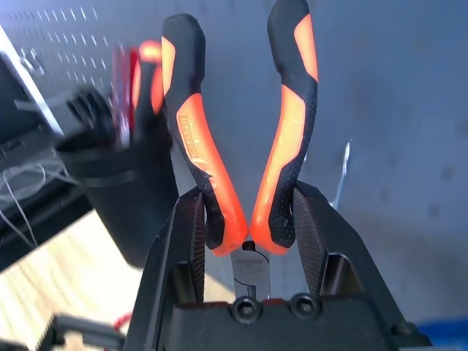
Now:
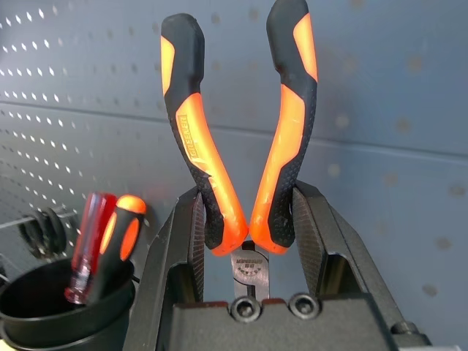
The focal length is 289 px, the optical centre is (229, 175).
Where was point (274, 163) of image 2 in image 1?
moved
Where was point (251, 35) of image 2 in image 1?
out of view
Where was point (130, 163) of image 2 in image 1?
[159, 22]
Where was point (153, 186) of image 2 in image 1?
hidden
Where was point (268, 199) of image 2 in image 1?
moved
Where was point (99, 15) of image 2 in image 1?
out of view
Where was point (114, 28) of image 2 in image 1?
out of view
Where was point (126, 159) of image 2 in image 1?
[154, 17]
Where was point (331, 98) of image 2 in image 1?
out of view
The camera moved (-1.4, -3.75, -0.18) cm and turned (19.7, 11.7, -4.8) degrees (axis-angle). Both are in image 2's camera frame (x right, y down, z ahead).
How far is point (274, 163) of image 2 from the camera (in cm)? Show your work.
Same point in image 1: it moved, so can't triangulate
Estimated depth ≈ 10.5 cm
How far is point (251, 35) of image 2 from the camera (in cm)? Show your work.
Same point in image 1: out of view, so can't triangulate
Estimated depth ≈ 16.0 cm
